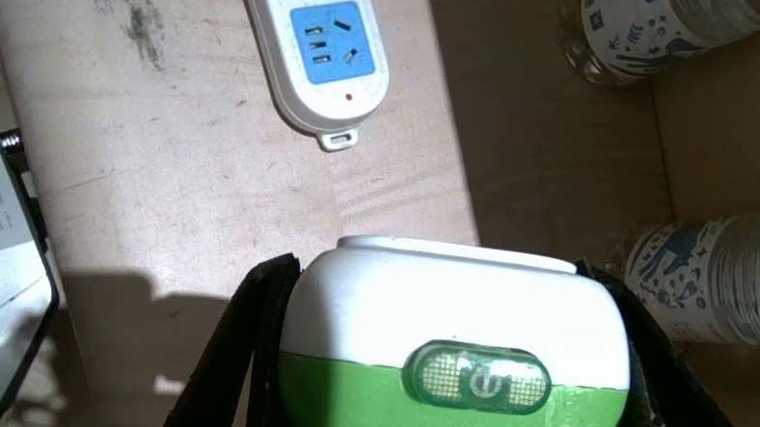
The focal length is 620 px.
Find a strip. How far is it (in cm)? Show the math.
Position in the image: (320, 38)
Edge pixels: (261, 57), (377, 27)
Size in the image = √((377 − 261)² + (57 − 27)²) = 120 px
Real size ≈ 5.6 cm
Depth = focal length × real size ÷ size in the image = 620 × 5.6 ÷ 120 = 28.9 cm
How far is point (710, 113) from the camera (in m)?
0.365
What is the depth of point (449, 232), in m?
0.340
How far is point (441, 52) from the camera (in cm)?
33.9
